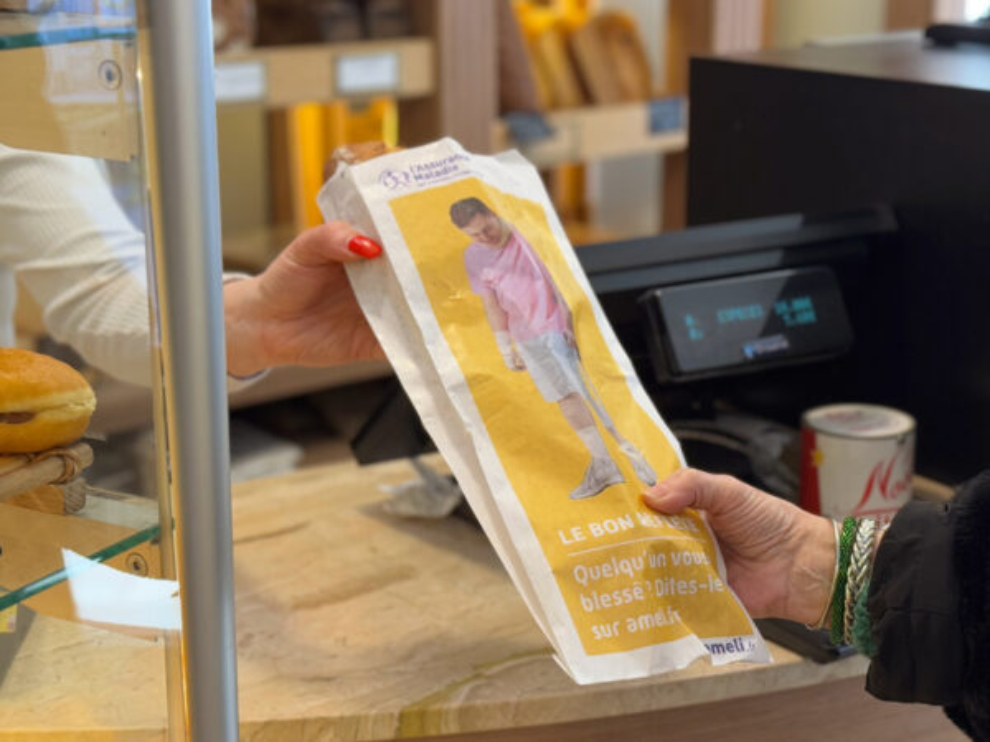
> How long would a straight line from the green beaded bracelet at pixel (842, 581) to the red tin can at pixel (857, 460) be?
193 millimetres
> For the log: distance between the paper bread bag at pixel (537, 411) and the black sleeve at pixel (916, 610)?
243 millimetres
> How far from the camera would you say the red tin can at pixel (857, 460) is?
1373 millimetres
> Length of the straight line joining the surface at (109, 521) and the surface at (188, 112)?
210 millimetres
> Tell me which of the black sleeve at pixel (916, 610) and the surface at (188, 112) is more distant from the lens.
the black sleeve at pixel (916, 610)
